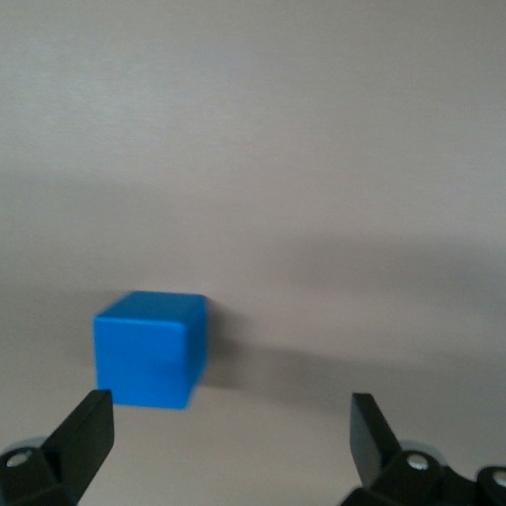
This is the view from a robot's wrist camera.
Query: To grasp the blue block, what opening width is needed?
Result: roughly 2.6 inches
